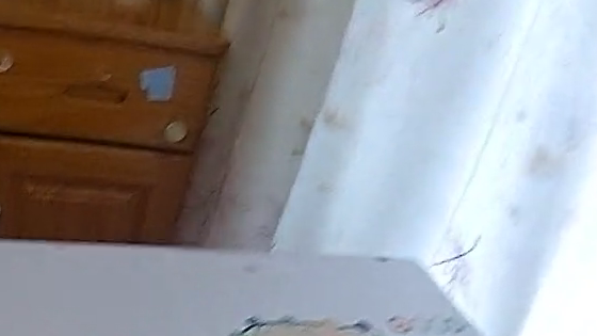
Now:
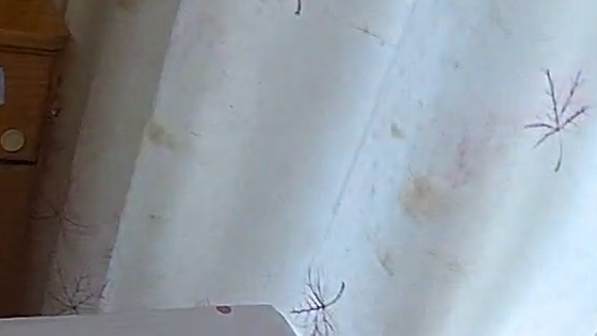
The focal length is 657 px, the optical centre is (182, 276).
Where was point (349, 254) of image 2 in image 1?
[483, 212]
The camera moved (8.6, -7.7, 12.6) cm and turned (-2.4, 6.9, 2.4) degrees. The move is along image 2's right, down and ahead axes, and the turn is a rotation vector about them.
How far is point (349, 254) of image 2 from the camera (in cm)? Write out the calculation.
Match in image 1: (483, 212)
Lens distortion: too large to triangulate
Estimated depth ≈ 45.3 cm
